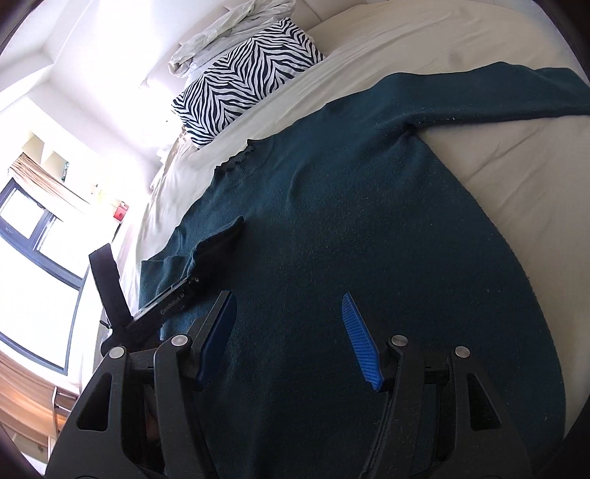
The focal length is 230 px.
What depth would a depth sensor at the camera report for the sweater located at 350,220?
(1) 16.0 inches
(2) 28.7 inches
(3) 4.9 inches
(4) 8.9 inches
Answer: 4
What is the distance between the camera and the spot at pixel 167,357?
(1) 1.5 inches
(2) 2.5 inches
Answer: 2
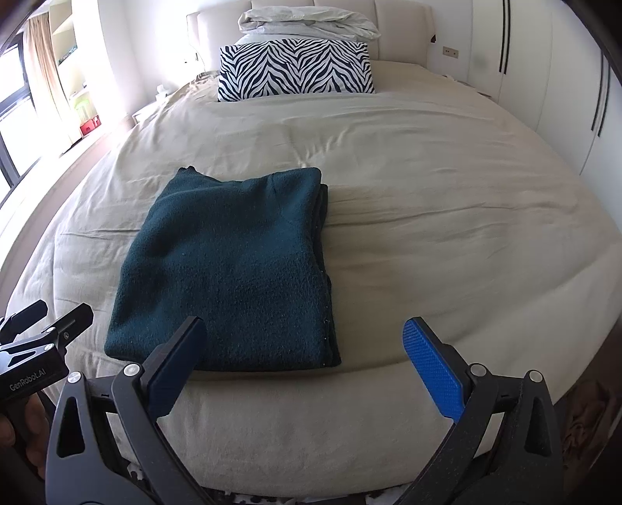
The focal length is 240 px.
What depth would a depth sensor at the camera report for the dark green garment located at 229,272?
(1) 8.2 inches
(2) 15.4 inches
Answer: 1
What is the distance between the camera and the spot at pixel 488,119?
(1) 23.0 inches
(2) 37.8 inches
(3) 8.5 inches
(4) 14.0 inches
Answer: 1
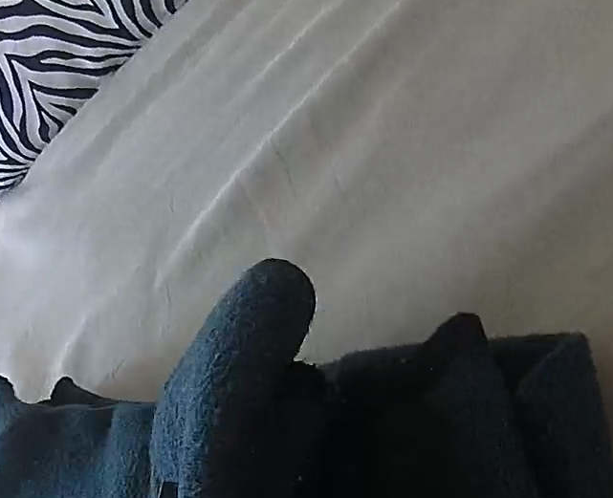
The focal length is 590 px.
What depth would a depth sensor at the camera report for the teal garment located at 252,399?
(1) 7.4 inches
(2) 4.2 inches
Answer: 2
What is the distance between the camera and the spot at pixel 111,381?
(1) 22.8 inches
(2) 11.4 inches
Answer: 2
